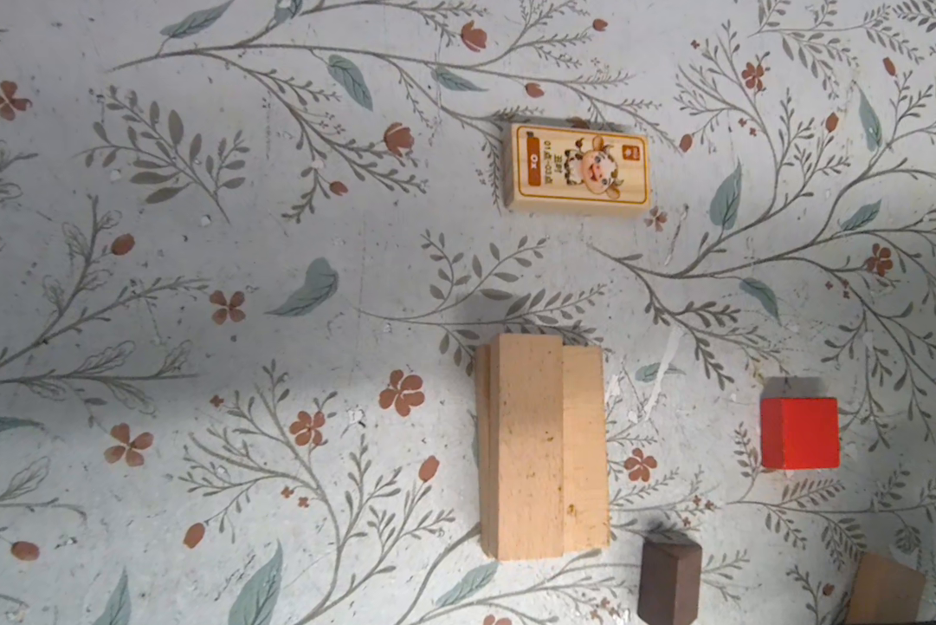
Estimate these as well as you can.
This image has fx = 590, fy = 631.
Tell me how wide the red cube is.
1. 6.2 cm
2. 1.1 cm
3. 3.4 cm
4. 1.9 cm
3.
